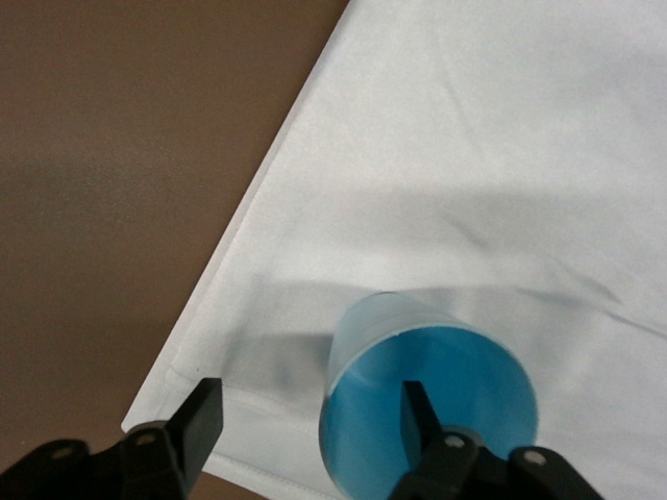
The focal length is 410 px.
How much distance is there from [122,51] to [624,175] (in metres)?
0.27

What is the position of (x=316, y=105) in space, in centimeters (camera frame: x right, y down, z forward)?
(-1.0, -7.3, 19.9)

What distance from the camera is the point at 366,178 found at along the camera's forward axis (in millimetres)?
206

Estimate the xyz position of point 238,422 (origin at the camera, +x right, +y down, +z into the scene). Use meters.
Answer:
(-0.053, 0.091, 0.217)

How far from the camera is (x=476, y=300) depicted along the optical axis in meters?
0.22

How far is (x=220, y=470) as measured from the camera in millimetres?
216

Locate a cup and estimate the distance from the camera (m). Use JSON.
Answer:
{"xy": [458, 402], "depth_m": 0.178}

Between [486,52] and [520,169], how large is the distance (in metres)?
0.06

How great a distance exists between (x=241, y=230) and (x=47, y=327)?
11.3 centimetres

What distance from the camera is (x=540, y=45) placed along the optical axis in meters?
0.20

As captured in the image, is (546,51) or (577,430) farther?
(577,430)

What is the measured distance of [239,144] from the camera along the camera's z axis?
20.2cm

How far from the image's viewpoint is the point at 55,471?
9.6cm

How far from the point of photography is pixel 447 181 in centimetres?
21.0

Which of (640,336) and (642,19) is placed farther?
(640,336)

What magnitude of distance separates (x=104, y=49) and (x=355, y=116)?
0.12 metres

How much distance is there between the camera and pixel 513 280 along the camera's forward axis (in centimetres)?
21.9
